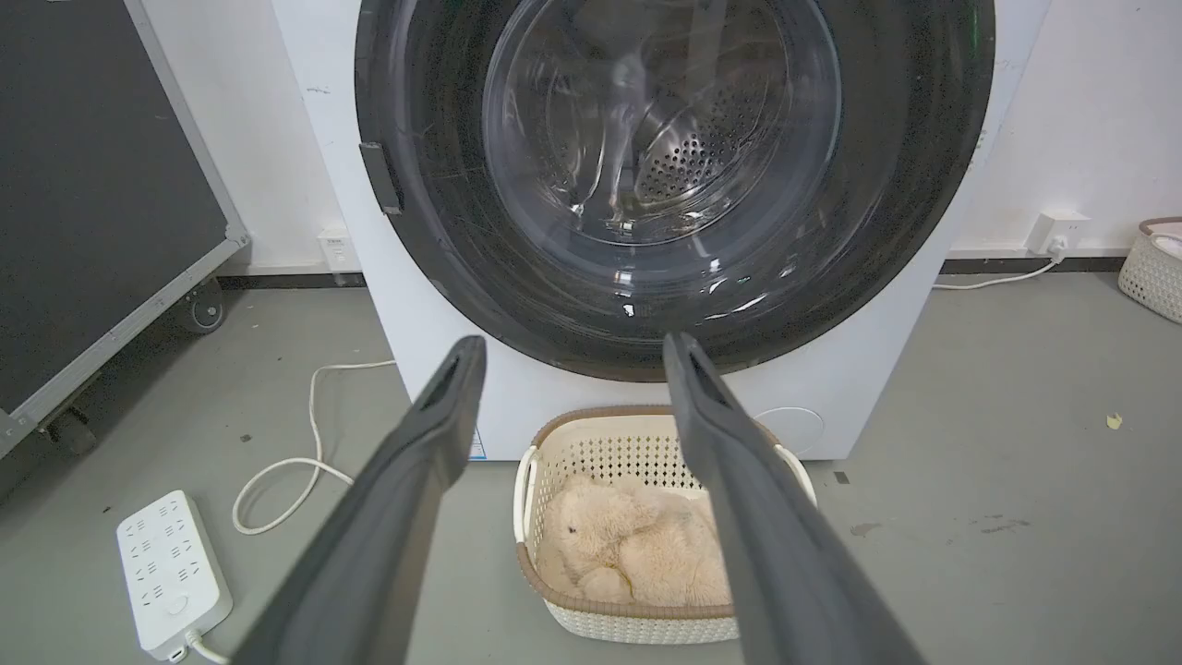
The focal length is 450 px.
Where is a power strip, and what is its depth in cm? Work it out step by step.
Pixel: (178, 592)
Opposite edges: (128, 594), (215, 560)
Size in pixels = √((215 - 128)² + (594 - 560)²) = 93 px
Physical size ≈ 11.0 cm
Depth = focal length · physical size / size in pixels = 450 · 11.0 / 93 = 53.2 cm
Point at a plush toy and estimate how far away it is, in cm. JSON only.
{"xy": [630, 548], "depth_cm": 48.4}
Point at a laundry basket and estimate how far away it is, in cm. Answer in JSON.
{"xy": [609, 444], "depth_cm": 59.7}
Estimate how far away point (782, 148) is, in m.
0.426
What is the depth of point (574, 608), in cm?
39.5
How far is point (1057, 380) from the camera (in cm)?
77.8
